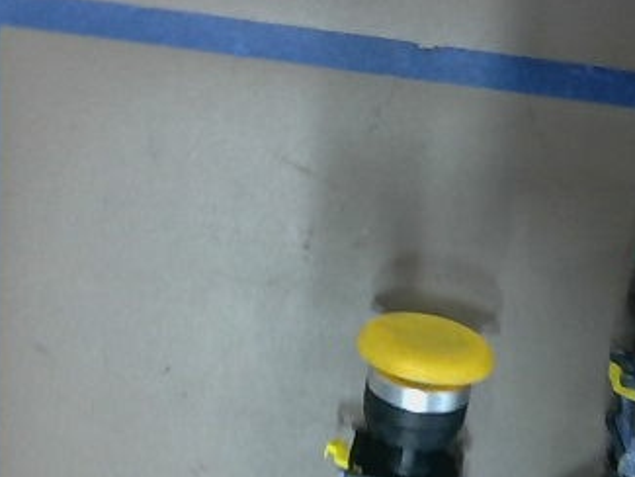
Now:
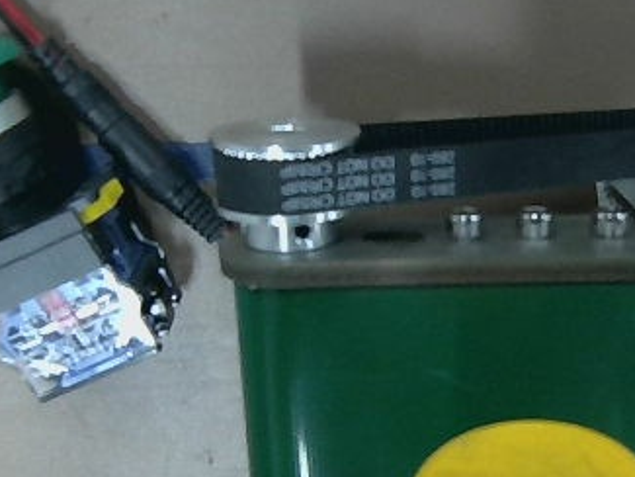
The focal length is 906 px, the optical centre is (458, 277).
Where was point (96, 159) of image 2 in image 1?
out of view
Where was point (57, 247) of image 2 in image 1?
out of view
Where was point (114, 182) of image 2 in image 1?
out of view
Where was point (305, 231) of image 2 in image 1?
out of view
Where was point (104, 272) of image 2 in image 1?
out of view
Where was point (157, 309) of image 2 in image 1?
out of view
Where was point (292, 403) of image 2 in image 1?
out of view
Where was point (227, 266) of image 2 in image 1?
out of view
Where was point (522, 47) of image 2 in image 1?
out of view
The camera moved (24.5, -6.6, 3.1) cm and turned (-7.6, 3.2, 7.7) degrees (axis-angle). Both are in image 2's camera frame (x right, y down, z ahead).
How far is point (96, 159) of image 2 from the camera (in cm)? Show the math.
Same point in image 1: out of view, so can't triangulate
Estimated depth ≈ 22.1 cm
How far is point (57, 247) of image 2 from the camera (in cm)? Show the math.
Same point in image 1: out of view, so can't triangulate
Estimated depth ≈ 20.4 cm
